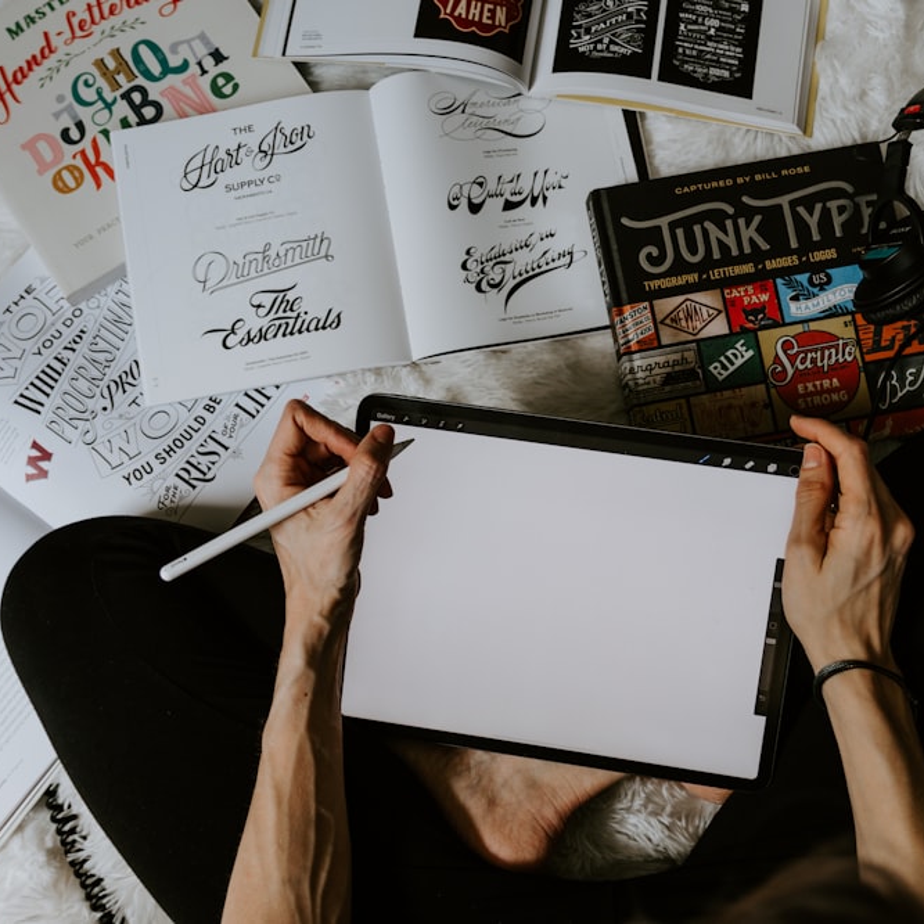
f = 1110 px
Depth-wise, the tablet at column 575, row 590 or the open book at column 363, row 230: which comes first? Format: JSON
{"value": "tablet"}

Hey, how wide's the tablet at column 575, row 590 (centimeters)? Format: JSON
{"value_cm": 27.7}

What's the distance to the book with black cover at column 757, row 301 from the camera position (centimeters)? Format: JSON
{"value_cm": 80.3}

